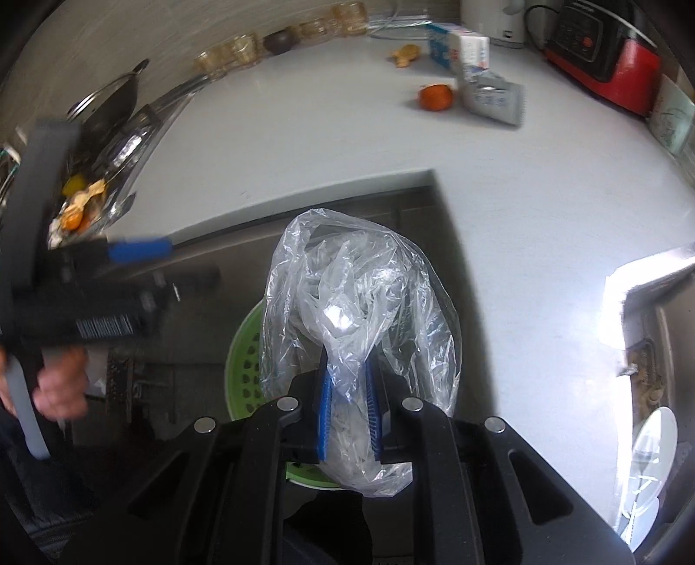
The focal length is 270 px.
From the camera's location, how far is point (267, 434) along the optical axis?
0.06 meters

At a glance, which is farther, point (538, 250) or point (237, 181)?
point (237, 181)

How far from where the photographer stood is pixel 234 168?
238mm

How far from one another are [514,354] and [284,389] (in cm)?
11.8

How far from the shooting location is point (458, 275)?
156 millimetres

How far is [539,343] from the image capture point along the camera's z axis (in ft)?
0.39

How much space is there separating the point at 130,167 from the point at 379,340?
54.2 centimetres

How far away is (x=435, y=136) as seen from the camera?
0.651 ft

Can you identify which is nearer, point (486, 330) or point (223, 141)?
point (486, 330)

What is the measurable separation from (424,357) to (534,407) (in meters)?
0.07

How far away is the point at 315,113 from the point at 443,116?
13.8 centimetres

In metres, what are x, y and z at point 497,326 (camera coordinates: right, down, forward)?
(0.082, 0.022, 0.129)

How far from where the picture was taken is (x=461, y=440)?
0.06 metres

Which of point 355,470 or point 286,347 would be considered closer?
point 355,470

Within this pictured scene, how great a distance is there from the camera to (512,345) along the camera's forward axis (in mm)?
123

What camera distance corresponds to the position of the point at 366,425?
100 mm

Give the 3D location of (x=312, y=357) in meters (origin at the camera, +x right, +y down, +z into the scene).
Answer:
(-0.015, 0.030, 0.112)

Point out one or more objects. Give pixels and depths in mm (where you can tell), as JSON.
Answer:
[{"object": "pan", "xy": [115, 102]}, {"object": "orange fruit", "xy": [436, 96], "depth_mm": 200}, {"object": "clear plastic bag", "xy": [360, 304]}, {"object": "silver packet", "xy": [493, 101], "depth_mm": 169}]
